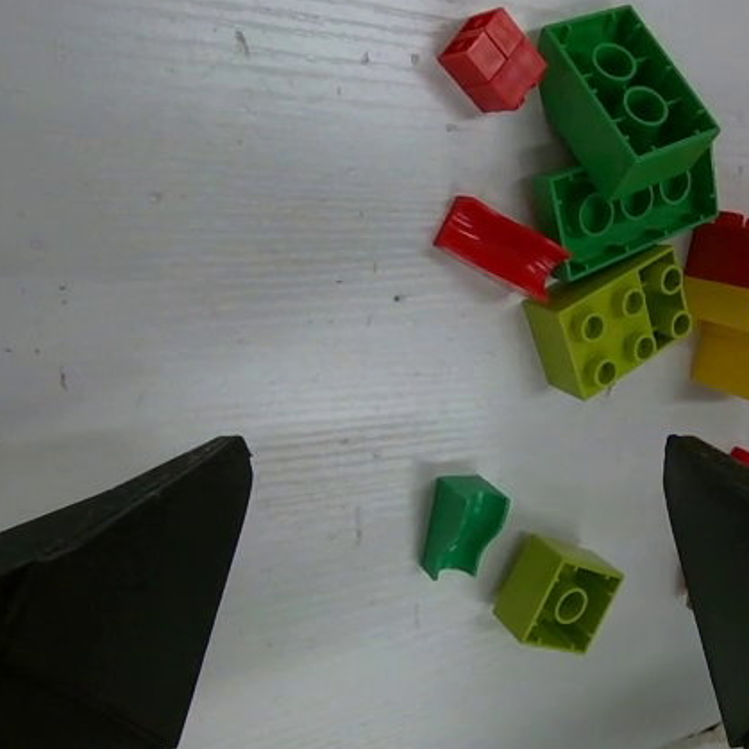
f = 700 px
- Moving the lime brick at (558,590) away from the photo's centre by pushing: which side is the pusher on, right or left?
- Left
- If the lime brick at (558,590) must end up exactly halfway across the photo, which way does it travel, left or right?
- Left
